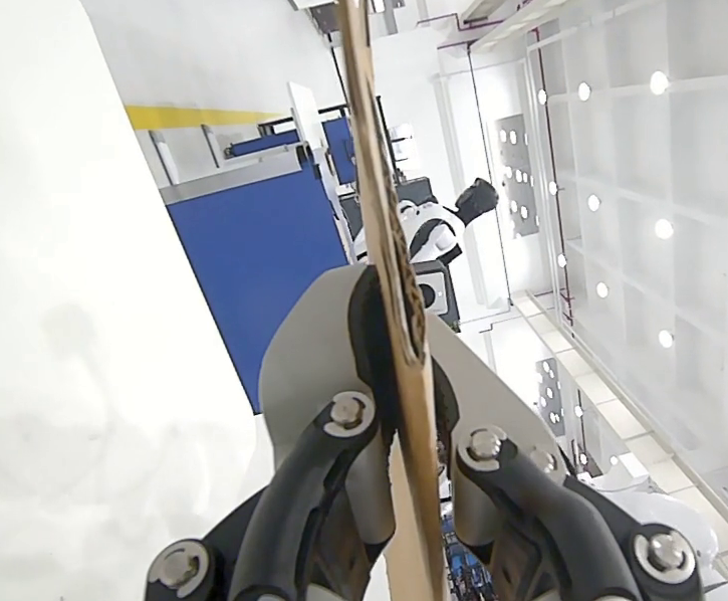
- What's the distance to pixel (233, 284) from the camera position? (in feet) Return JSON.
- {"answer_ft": 4.2}
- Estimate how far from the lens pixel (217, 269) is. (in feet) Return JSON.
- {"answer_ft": 4.1}
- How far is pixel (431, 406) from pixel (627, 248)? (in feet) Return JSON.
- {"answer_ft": 20.3}
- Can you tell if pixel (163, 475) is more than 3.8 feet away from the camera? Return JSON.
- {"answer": false}
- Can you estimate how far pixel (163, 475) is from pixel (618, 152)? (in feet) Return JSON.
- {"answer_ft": 19.7}
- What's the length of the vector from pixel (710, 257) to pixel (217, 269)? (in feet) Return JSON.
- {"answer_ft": 14.9}
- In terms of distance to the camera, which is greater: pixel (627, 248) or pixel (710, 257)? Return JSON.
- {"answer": "pixel (627, 248)"}
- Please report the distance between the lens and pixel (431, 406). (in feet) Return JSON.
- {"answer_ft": 0.3}
